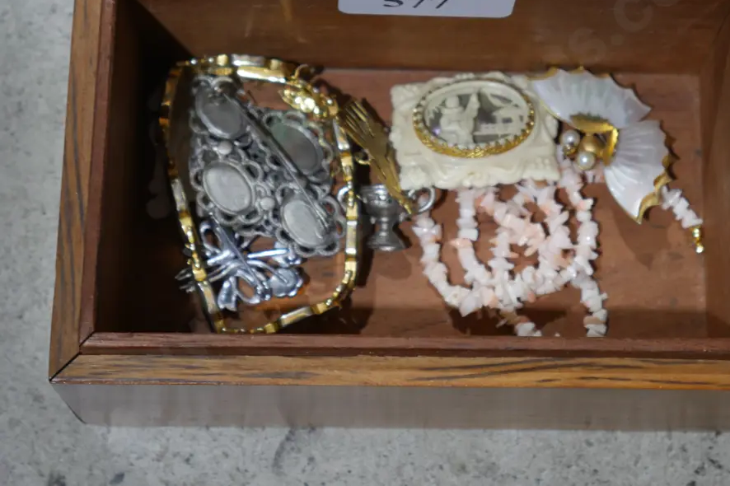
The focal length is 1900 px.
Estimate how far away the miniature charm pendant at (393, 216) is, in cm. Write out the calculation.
Edge pixels: (360, 197), (436, 197)
True size ≈ 2.0 cm
Apparent size = 436 - 360 = 76 px
Distance from the camera = focal length × true size / apparent size = 1900 × 2.0 / 76 = 50.0 cm
